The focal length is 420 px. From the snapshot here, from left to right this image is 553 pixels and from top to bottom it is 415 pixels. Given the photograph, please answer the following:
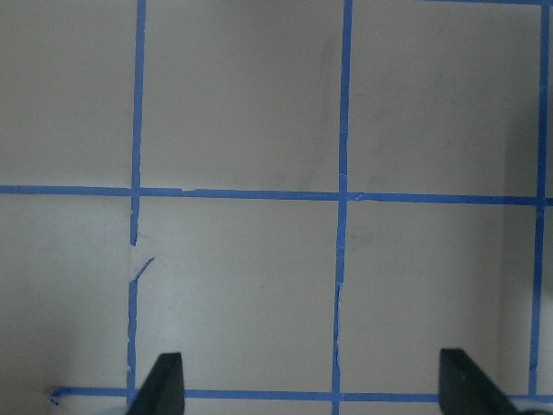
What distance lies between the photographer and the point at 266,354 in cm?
50.8

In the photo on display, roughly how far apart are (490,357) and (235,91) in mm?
444

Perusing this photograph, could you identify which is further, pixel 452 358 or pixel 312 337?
pixel 312 337

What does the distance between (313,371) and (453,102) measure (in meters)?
0.363

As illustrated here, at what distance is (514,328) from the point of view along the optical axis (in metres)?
0.507

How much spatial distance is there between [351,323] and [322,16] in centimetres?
36.7

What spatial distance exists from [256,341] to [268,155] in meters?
0.223

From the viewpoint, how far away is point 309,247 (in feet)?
1.655

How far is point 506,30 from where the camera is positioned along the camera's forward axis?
0.498 metres

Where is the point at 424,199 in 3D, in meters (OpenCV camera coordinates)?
(0.178, -0.010, 0.503)

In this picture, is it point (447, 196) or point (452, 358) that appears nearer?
point (452, 358)

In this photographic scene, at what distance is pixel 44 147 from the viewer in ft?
1.641

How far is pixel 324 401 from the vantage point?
50.9 cm

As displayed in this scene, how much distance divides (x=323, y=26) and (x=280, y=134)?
13.7 centimetres

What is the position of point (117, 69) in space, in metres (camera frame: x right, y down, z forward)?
(-0.187, -0.163, 0.498)

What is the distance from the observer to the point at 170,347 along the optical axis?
1.664 ft

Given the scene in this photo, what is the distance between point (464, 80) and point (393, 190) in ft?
0.511

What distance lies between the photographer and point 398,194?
50.3cm

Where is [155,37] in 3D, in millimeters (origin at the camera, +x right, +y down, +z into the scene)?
(-143, -200, 497)

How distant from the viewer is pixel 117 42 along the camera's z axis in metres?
0.497

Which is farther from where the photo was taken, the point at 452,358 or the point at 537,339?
the point at 537,339
